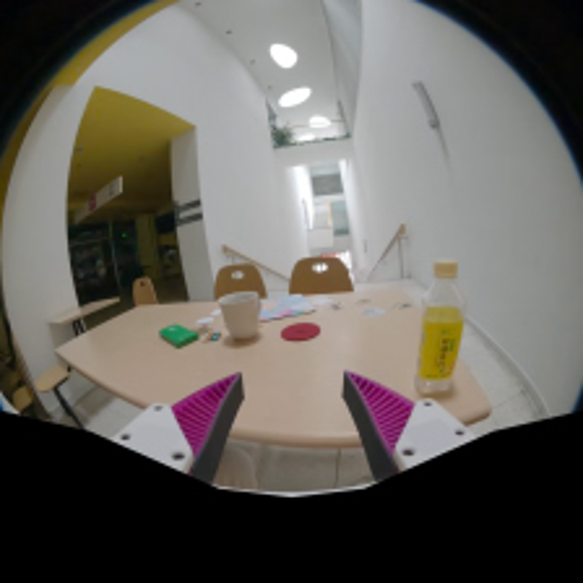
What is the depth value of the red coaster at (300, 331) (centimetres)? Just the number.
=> 50.5
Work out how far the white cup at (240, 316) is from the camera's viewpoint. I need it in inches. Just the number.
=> 18.7
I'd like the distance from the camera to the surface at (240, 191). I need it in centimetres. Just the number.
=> 444.7
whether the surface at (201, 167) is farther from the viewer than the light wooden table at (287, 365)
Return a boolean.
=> true
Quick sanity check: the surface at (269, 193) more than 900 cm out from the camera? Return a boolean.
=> false
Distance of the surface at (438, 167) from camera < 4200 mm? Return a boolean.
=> true
